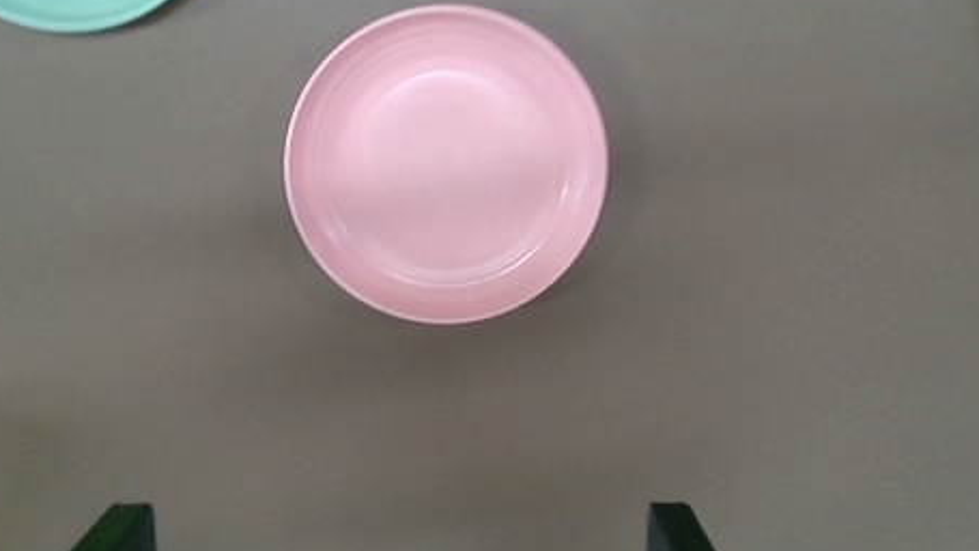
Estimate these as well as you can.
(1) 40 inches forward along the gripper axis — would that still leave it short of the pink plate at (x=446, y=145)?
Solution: no
